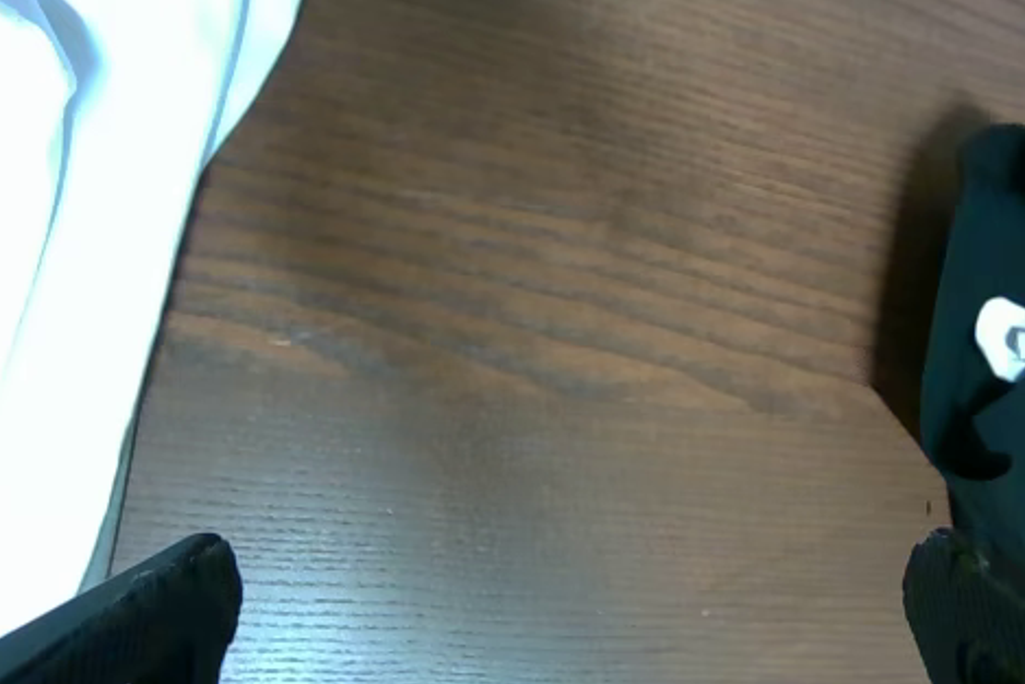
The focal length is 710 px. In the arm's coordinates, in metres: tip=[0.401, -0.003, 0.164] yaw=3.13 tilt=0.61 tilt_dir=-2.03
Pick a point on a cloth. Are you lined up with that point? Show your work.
Cloth: at (77, 42)
Going straight down, the gripper lands at: (435, 450)
Gap right in the image ≈ -0.110 m
Gap up in the image ≈ 0.123 m
Image right, in the arm's axes = (cos(yaw), sin(yaw)) = (cos(3.13), sin(3.13)) = (-1.000, 0.012)
Image up, in the arm's axes = (-sin(yaw), cos(yaw)) = (-0.012, -1.000)
Move = gap right · image right + gap up · image up = -0.110 · (-1.000, 0.012) + 0.123 · (-0.012, -1.000) = (0.109, -0.124) m
Target = tip + move = (0.401, -0.003) + (0.109, -0.124) = (0.510, -0.127) m
Length of the move = √(0.109² + (-0.124)²) = 0.165 m
Lined up (within 0.02 m)? 0.165 ≥ 0.02, so no
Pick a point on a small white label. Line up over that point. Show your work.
Small white label: at (1015, 331)
Going straight down, the gripper lands at: (435, 450)
Gap right in the image ≈ 0.251 m
Gap up in the image ≈ 0.050 m
Image right, in the arm's axes = (cos(yaw), sin(yaw)) = (cos(3.13), sin(3.13)) = (-1.000, 0.012)
Image up, in the arm's axes = (-sin(yaw), cos(yaw)) = (-0.012, -1.000)
Move = gap right · image right + gap up · image up = 0.251 · (-1.000, 0.012) + 0.050 · (-0.012, -1.000) = (-0.252, -0.047) m
Target = tip + move = (0.401, -0.003) + (-0.252, -0.047) = (0.149, -0.050) m
Length of the move = √((-0.252)² + (-0.047)²) = 0.256 m
Lined up to begin with (within 0.02 m)? 0.256 ≥ 0.02, so no
